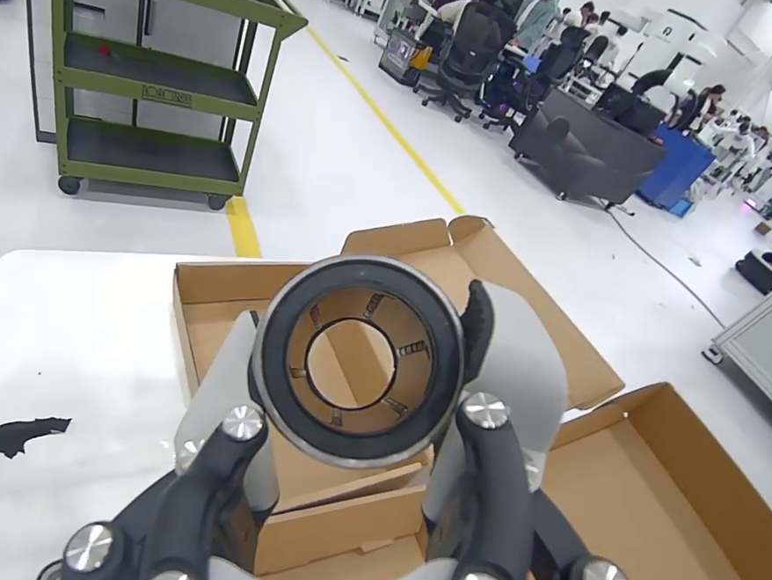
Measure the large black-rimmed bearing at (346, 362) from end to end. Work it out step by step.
Physical span: about 5.0 cm
Endpoints: (251, 362), (463, 362)
Apparent span = 463 - 251 = 212 px
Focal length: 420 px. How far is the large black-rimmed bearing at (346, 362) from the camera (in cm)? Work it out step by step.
Distance = focal length * physical span / apparent span = 420 * 5.0 / 212 = 9.9 cm
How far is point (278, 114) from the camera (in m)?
2.438
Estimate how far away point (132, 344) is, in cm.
50.2
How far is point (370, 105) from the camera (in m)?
3.099
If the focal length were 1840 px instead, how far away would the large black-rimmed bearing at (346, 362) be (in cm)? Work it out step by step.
Distance = focal length * physical span / apparent span = 1840 * 5.0 / 212 = 43.4 cm
